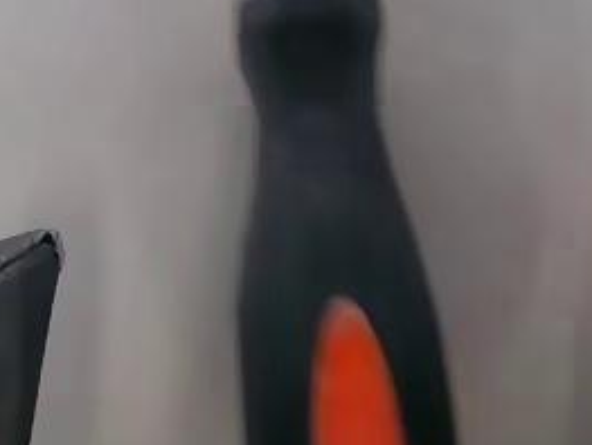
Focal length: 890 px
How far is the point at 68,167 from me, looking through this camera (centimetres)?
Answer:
About 11.2cm.
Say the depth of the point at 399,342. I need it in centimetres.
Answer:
9.8cm from the camera.
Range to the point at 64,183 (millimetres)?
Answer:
Estimated at 112mm.
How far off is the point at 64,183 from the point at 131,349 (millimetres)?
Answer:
Straight line: 23mm.
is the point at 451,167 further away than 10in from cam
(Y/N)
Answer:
N.
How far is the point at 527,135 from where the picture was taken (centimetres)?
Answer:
It's about 11.3cm away.
